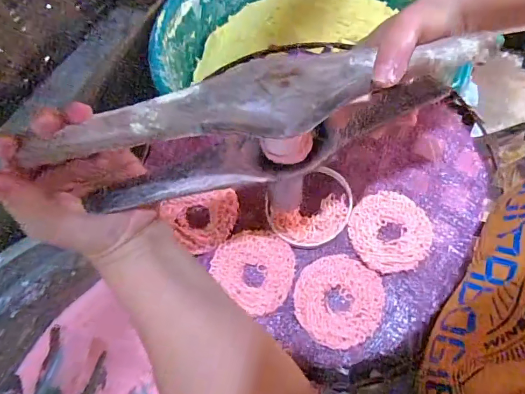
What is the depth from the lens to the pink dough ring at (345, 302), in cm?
36.7
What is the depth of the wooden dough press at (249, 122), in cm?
29.2
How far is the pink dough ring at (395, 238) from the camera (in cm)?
39.4
